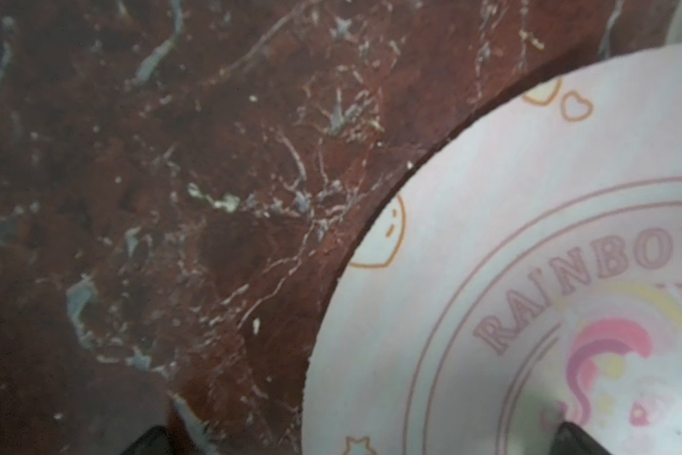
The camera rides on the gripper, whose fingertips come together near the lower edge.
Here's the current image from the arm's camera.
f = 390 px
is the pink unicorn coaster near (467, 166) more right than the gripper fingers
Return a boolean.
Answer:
true
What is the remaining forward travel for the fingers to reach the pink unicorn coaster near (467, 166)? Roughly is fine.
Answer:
~2 cm
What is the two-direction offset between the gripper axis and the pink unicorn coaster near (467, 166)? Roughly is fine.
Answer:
right 2 cm and up 6 cm
